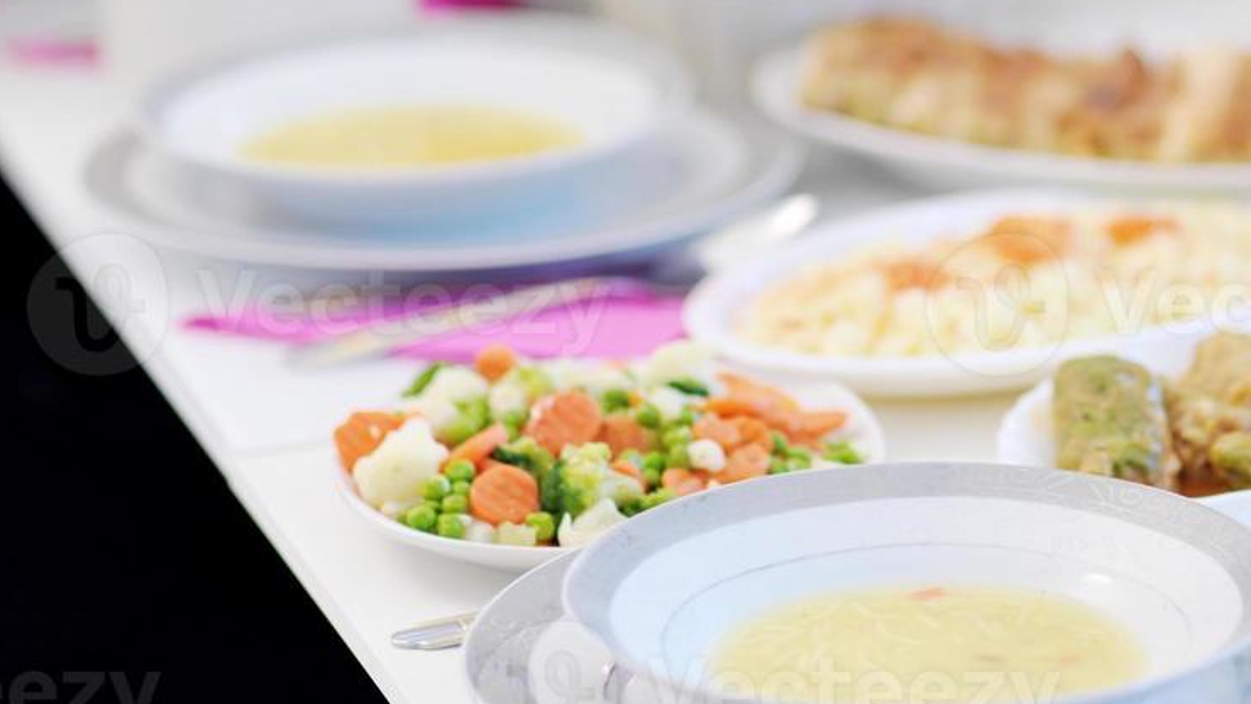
Measure the stacked white plate at [444, 207] for me, longest side. Measure in m.
0.28m

Give an estimate of the overall length of the mixed vegetable dish at [571, 442]. Measure in m.
0.16m

Tell me how far into the scene the stacked white plate at [444, 207] sits, measured from the camera. Measure in m.
1.53m

